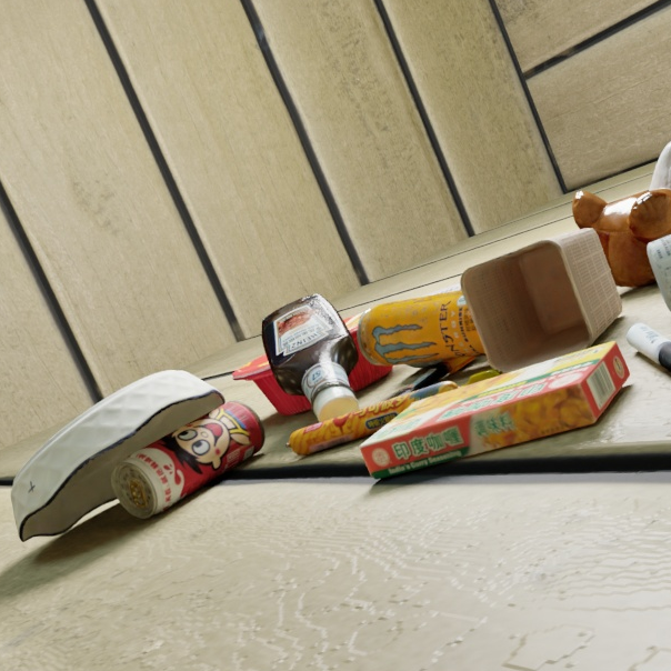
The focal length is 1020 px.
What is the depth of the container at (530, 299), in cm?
82.0
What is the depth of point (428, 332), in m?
0.866
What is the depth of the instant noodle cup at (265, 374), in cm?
108.5
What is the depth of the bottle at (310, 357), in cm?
91.3
